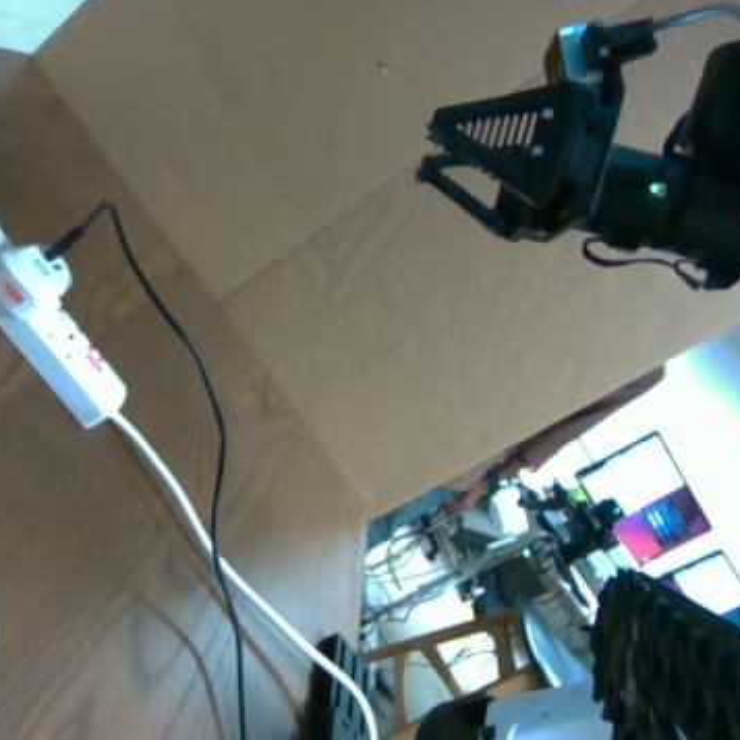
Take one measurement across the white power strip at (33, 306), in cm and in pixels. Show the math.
Physical size ≈ 6.7 cm
Edges: (5, 331), (70, 276)
Size in the image = √((70 - 5)² + (331 - 276)²) = 85 px
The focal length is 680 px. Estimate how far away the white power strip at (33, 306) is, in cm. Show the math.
Distance from the camera = focal length · physical size / size in the image = 680 · 6.7 / 85 = 53.6 cm
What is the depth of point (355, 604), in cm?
82.0
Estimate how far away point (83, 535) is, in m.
0.49
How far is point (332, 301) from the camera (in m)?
0.95
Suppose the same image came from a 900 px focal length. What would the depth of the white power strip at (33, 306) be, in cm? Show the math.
Distance from the camera = focal length · physical size / size in the image = 900 · 6.7 / 85 = 70.9 cm
